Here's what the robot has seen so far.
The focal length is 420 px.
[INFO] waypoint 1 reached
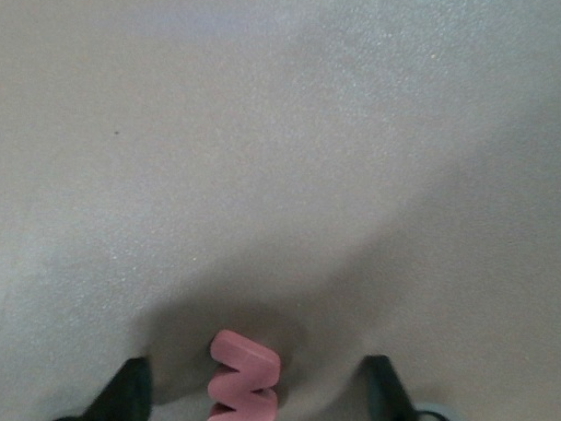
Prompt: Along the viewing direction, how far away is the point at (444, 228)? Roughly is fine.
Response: 0.14 metres

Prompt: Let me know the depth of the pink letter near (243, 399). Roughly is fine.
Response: 0.14 metres

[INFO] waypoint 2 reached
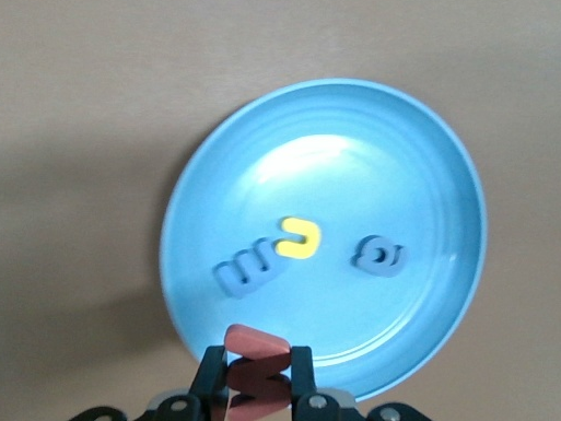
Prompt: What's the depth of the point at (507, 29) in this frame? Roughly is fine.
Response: 0.27 metres

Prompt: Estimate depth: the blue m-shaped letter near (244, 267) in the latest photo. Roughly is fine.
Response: 0.25 metres

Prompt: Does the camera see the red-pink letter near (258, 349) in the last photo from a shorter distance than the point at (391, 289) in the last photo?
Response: yep

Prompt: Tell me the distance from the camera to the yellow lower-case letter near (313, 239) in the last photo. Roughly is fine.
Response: 0.25 metres

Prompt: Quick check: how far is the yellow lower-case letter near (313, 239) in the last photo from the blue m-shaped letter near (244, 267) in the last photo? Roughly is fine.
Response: 0.04 metres

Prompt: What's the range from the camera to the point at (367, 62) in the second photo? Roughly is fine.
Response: 0.25 metres

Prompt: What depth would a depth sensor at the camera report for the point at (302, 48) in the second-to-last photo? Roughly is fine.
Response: 0.14 metres

